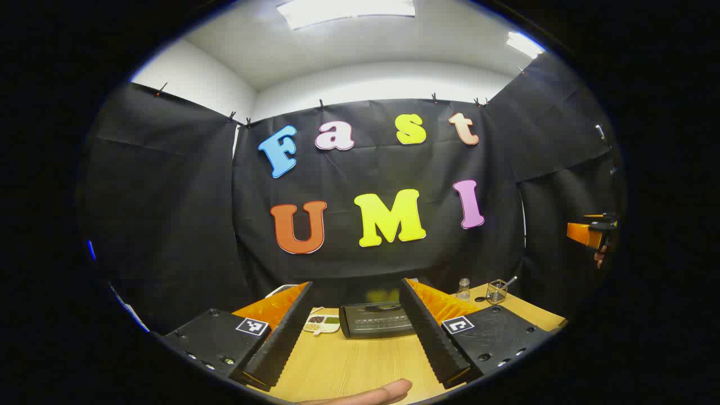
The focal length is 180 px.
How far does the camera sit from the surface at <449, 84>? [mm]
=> 991
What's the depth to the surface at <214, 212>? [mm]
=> 694
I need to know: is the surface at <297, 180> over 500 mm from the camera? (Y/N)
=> Y
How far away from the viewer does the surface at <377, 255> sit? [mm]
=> 850
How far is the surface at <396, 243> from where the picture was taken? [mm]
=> 852
